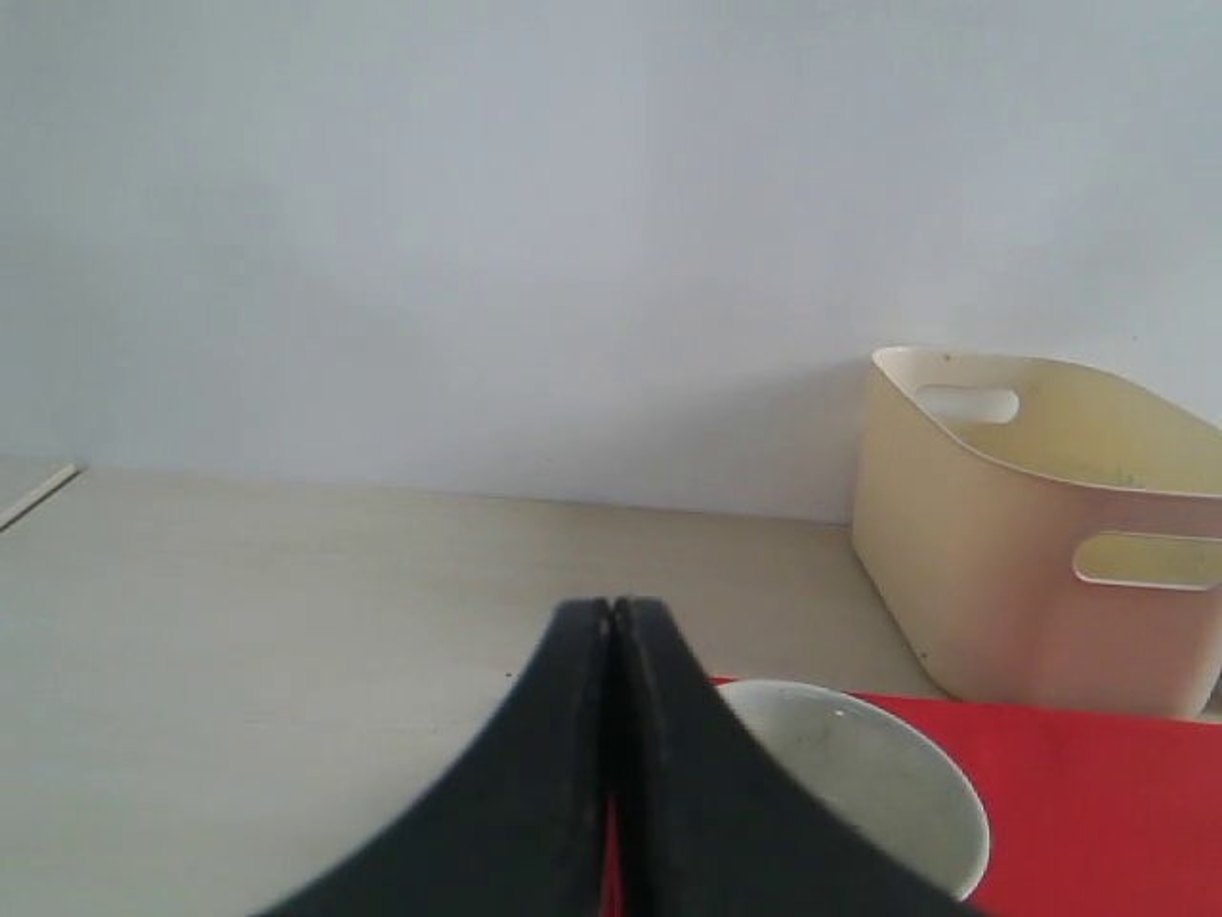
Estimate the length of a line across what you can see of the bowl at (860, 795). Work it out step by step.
Real size ≈ 10.3 cm
Edge pixels: (754, 680), (988, 856)
Apparent size = √((988 − 754)² + (856 − 680)²) = 293 px
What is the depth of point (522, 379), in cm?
68.4
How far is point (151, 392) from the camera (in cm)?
68.6
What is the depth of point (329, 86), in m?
0.605
